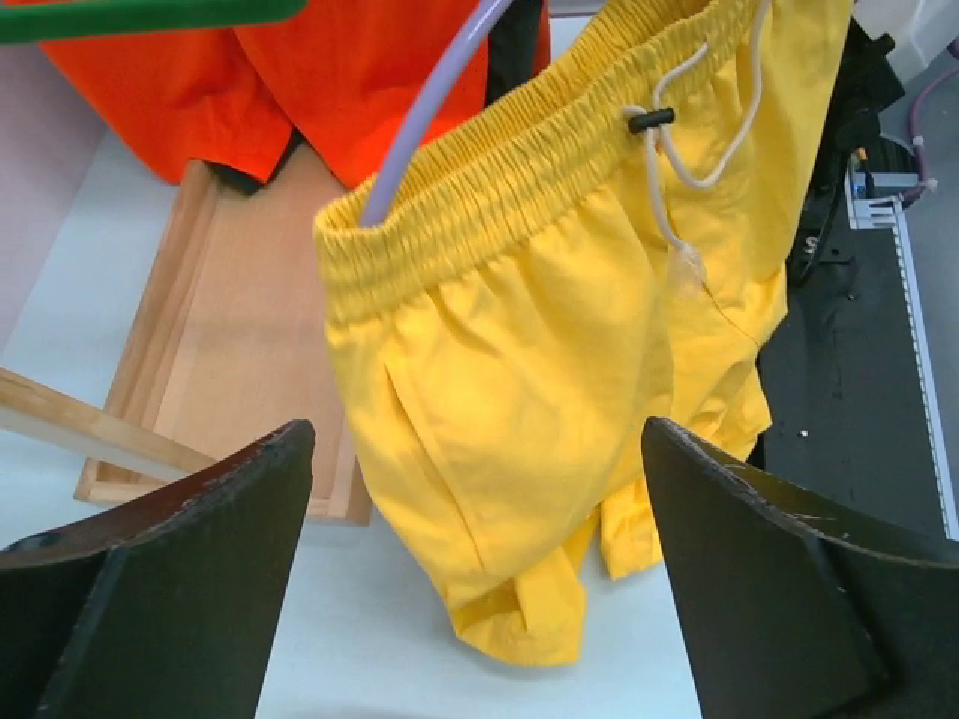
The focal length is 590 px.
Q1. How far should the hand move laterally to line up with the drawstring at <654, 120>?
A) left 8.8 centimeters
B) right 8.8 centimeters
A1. B

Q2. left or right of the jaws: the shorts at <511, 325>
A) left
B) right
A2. B

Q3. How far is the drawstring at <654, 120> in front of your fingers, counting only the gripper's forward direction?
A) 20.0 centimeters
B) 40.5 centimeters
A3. A

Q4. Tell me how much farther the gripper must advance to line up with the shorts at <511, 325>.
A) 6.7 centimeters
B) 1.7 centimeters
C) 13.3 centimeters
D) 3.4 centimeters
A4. C

